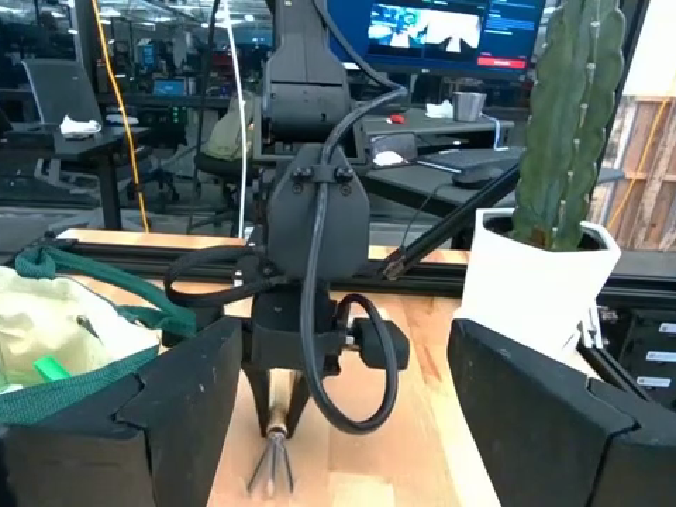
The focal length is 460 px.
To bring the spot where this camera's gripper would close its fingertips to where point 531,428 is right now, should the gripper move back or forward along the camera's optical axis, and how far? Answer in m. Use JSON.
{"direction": "back", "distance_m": 0.033}

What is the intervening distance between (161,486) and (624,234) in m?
4.377

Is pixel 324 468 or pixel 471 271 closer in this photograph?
pixel 324 468

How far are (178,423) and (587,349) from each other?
583 mm

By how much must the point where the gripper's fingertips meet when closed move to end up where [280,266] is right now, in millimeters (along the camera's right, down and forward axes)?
(-35, -12, 154)

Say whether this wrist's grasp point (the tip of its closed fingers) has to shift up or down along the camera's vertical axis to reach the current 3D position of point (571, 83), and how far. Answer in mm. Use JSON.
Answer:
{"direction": "up", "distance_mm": 174}

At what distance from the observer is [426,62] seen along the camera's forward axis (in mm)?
1235

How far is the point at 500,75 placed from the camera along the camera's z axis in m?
1.306

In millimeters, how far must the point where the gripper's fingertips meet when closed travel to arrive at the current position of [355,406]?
339

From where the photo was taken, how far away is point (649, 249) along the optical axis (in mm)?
3833

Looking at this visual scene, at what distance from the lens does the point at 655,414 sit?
0.215ft

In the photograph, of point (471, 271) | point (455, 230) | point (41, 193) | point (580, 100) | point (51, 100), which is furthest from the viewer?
point (41, 193)

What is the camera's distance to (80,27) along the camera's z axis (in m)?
3.072

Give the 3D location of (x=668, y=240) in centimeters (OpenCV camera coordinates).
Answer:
(262.9, -10.6, 383.7)

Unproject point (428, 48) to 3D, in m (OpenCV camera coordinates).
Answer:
(0.236, -0.540, 1.223)

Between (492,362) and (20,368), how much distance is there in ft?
0.988

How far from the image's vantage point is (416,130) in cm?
121.3

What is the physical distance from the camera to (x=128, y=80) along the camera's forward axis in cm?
331.2

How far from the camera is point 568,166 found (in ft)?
1.489

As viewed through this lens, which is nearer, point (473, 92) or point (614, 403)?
point (614, 403)

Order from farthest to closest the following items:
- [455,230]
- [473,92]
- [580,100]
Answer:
1. [473,92]
2. [455,230]
3. [580,100]

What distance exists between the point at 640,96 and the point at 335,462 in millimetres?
4005

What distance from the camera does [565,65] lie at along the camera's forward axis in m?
0.429

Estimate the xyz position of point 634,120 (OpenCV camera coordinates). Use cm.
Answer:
(216.2, -97.6, 350.7)

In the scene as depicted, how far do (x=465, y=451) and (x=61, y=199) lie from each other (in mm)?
3731

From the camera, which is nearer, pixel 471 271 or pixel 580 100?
pixel 580 100

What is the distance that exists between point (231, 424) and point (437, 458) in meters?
0.174
